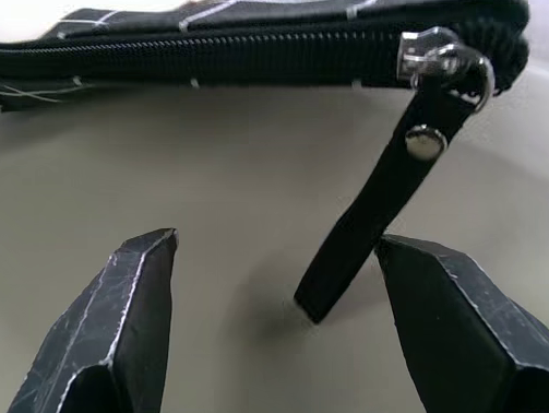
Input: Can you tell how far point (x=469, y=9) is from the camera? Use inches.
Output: 3 in
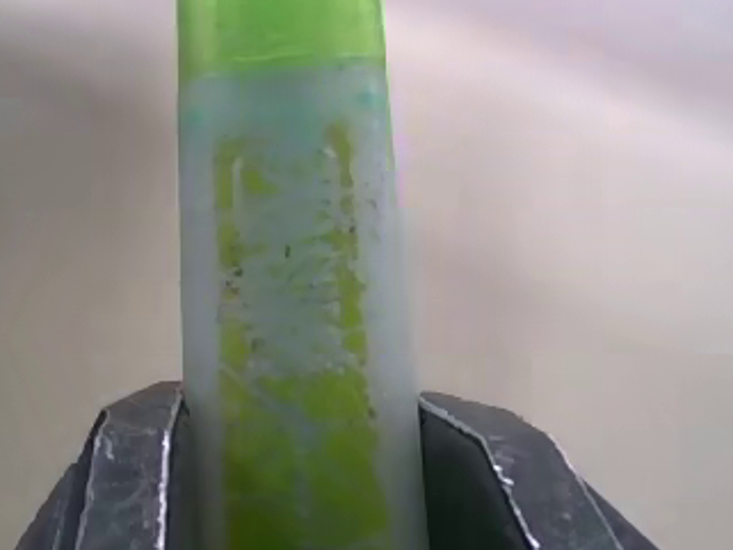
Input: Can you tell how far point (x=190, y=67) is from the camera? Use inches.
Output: 4 in
